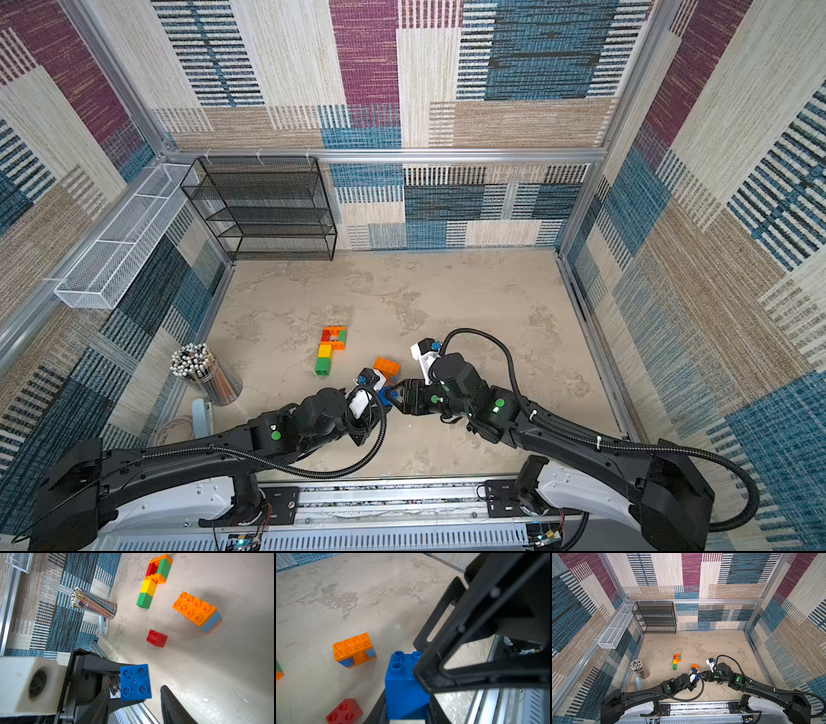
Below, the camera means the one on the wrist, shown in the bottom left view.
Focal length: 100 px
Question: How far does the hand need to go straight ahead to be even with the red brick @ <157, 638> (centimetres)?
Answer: 14.5 cm

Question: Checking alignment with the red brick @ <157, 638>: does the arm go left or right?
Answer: right

